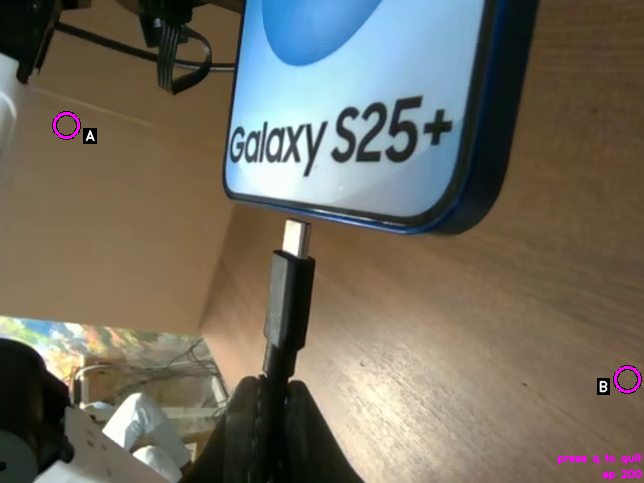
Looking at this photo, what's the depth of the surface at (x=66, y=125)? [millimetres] 680 mm.
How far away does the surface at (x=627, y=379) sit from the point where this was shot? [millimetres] 288 mm.
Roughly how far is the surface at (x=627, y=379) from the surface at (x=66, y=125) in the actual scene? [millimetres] 778 mm.
